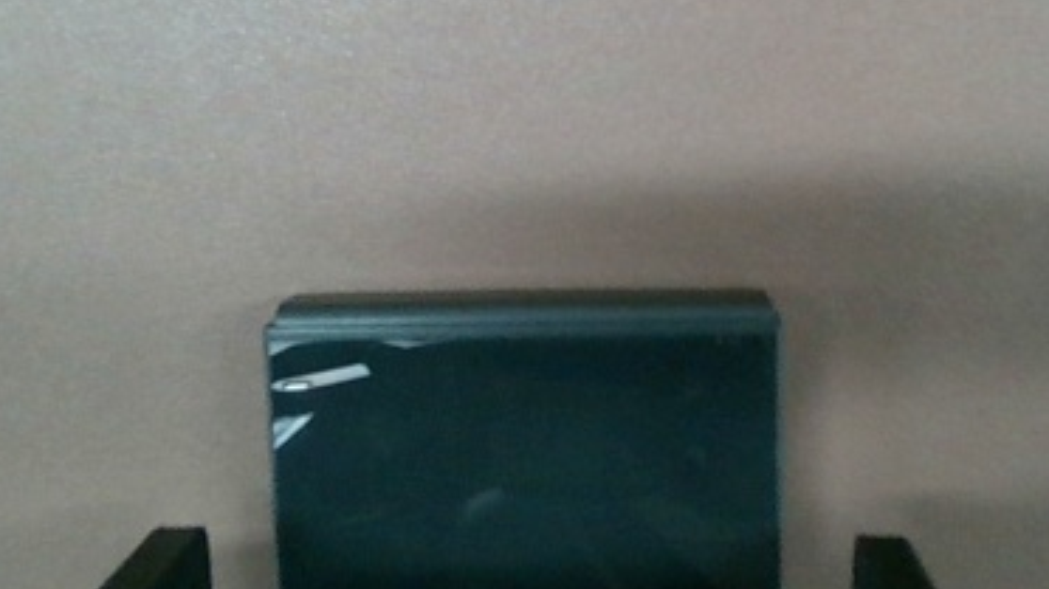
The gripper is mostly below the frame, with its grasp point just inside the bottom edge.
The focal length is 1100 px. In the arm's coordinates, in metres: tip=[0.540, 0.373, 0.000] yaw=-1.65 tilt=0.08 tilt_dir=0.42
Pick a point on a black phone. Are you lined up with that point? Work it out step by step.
Black phone: pixel (523, 429)
Where the gripper would land: (541, 562)
Error right in the picture ≈ -0.002 m
Error up in the picture ≈ 0.023 m
Picture right, in the arm's axes = (cos(yaw), sin(yaw)) = (cos(-1.65), sin(-1.65)) = (-0.079, -0.997)
Picture up, in the arm's axes = (-sin(yaw), cos(yaw)) = (0.997, -0.079)
Move = error right · picture right + error up · picture up = -0.002 · (-0.079, -0.997) + 0.023 · (0.997, -0.079) = (0.023, 0.000) m
New position = tip + move = (0.540, 0.373) + (0.023, 0.000) = (0.563, 0.373) m
Distance to move = √(0.023² + 0.000²) = 0.023 m
Lined up (within 0.02 m)? 0.023 ≥ 0.02, so no
